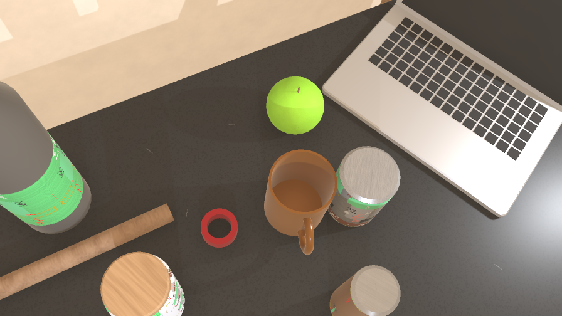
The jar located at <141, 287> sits 495 millimeters from the camera.
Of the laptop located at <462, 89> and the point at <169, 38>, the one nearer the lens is the laptop located at <462, 89>.
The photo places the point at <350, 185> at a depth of 592 millimeters.
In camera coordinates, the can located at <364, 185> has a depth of 593 millimeters.
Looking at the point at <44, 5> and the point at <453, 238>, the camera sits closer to the point at <453, 238>.
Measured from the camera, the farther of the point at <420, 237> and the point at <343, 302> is the point at <420, 237>.
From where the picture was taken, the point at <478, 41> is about 784 millimeters away.
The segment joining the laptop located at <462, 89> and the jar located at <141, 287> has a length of 552 millimeters.
